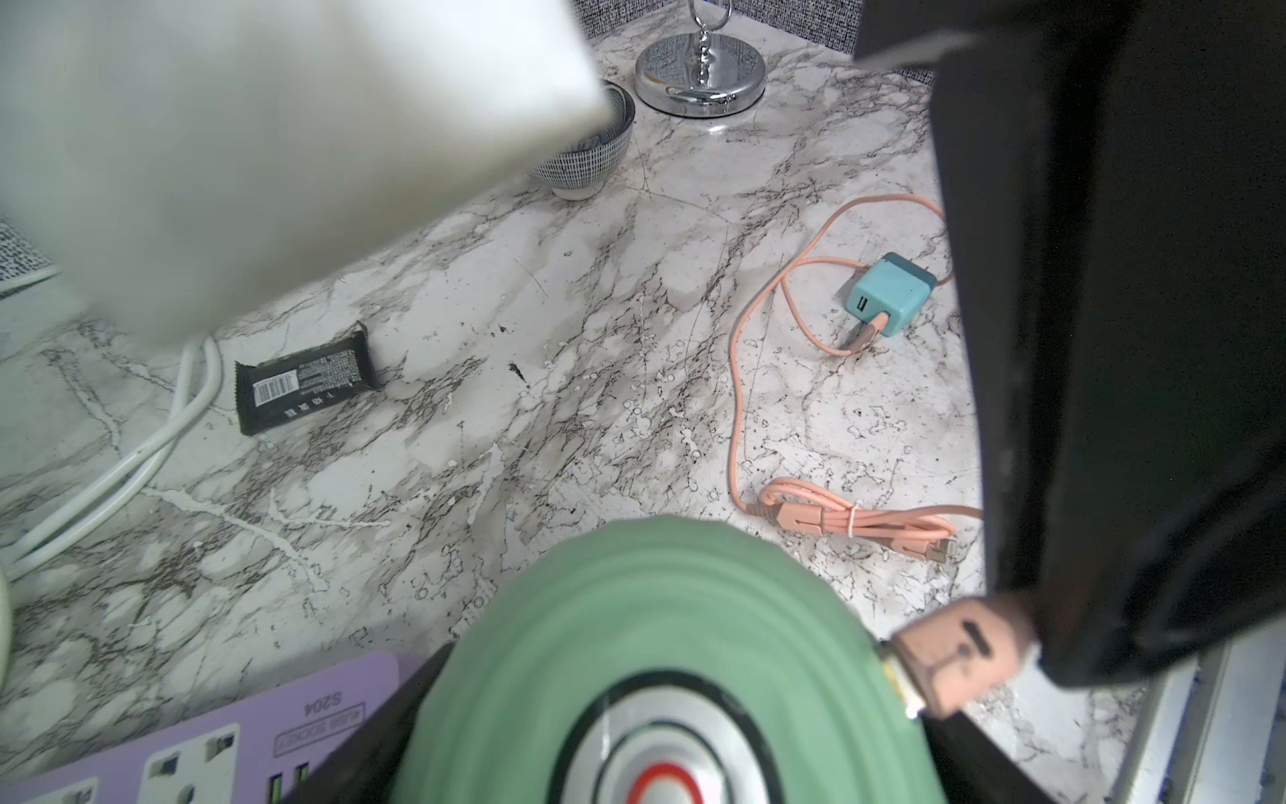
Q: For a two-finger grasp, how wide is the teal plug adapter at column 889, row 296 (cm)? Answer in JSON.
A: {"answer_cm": 4.5}
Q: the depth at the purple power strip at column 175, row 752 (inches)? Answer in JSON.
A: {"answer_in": 6.7}
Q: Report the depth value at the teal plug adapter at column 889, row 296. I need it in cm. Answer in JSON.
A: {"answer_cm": 29.6}
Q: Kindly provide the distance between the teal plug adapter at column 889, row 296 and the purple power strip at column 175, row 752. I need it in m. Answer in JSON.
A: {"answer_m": 0.407}
